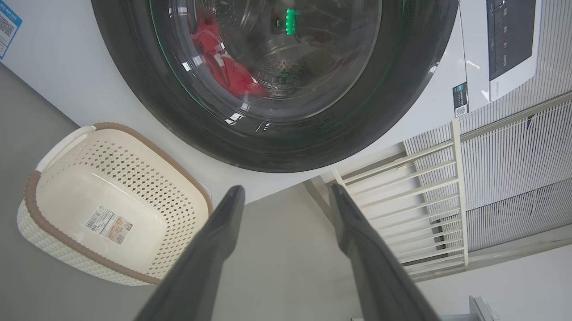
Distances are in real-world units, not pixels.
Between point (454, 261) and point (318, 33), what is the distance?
138.46 inches

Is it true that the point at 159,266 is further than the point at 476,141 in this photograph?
No

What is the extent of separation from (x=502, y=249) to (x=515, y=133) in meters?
1.96

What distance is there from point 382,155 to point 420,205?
654 millimetres

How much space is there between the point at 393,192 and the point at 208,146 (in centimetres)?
183.3

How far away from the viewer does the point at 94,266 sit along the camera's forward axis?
32.0 centimetres

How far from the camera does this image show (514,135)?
4.895 feet

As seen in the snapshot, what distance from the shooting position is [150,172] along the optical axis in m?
0.49

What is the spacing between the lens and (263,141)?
1.427ft

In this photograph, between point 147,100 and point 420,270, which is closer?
point 147,100

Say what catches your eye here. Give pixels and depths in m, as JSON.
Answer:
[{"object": "white slatted railing", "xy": [424, 200], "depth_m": 1.897}]

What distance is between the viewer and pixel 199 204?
52.9 cm

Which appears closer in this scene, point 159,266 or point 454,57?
point 454,57

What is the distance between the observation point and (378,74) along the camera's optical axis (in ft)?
1.12

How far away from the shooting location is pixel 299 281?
1.08m

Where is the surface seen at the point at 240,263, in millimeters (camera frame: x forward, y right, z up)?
(760, -162, -318)

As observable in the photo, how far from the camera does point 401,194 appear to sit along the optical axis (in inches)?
72.92

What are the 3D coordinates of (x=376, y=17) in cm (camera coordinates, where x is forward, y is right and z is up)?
(31.7, 13.5, 23.5)
